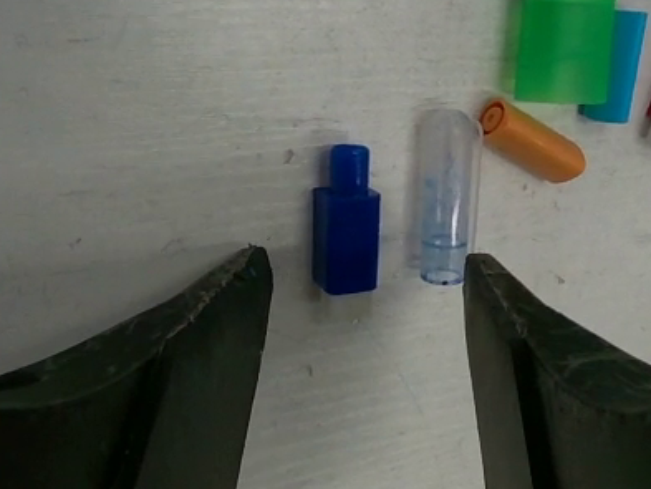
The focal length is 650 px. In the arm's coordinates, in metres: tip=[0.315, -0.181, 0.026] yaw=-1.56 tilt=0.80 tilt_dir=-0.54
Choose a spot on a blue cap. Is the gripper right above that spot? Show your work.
Blue cap: at (628, 25)
Going straight down, the gripper lands at: (355, 260)
Gap right in the picture ≈ 0.080 m
Gap up in the picture ≈ 0.054 m
Picture right, in the arm's axes = (cos(yaw), sin(yaw)) = (cos(-1.56), sin(-1.56)) = (0.011, -1.000)
Picture up, in the arm's axes = (-sin(yaw), cos(yaw)) = (1.000, 0.011)
Move = gap right × picture right + gap up × picture up = 0.080 × (0.011, -1.000) + 0.054 × (1.000, 0.011) = (0.055, -0.079) m
Goal = tip + move = (0.315, -0.181) + (0.055, -0.079) = (0.370, -0.260) m
Distance to move = √(0.055² + (-0.079)²) = 0.096 m
Lined up (within 0.02 m)? 0.096 ≥ 0.02, so no
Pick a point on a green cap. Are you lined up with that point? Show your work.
Green cap: at (567, 12)
Going straight down, the gripper lands at: (355, 260)
Gap right in the picture ≈ 0.055 m
Gap up in the picture ≈ 0.056 m
Picture right, in the arm's axes = (cos(yaw), sin(yaw)) = (cos(-1.56), sin(-1.56)) = (0.011, -1.000)
Picture up, in the arm's axes = (-sin(yaw), cos(yaw)) = (1.000, 0.011)
Move = gap right × picture right + gap up × picture up = 0.055 × (0.011, -1.000) + 0.056 × (1.000, 0.011) = (0.057, -0.054) m
Goal = tip + move = (0.315, -0.181) + (0.057, -0.054) = (0.372, -0.235) m
Distance to move = √(0.057² + (-0.054)²) = 0.079 m
Lined up (within 0.02 m)? 0.079 ≥ 0.02, so no
